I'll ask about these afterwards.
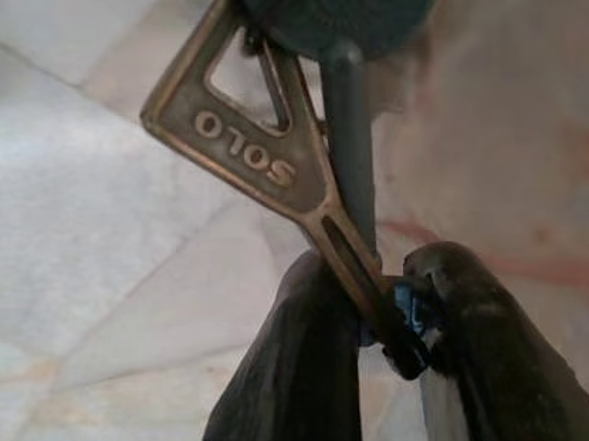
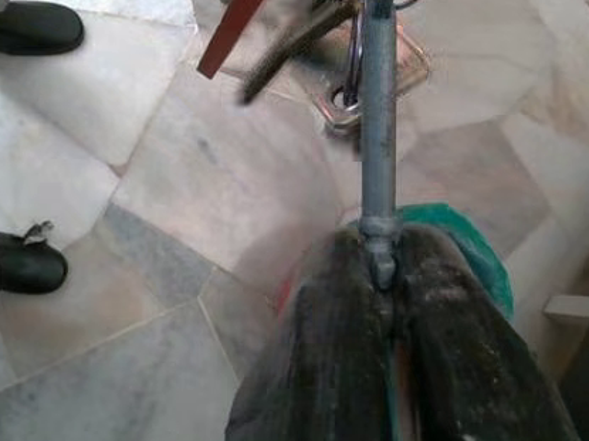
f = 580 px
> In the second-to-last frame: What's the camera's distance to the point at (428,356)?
Approx. 8.1 centimetres
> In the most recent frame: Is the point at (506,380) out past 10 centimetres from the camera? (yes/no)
No
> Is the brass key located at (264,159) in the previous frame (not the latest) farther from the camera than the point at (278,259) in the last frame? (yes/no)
No
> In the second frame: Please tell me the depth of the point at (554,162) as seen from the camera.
Approx. 93.9 centimetres
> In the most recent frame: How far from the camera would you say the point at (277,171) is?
Approx. 84.4 centimetres
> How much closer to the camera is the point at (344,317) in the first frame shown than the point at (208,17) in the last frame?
75.8 centimetres
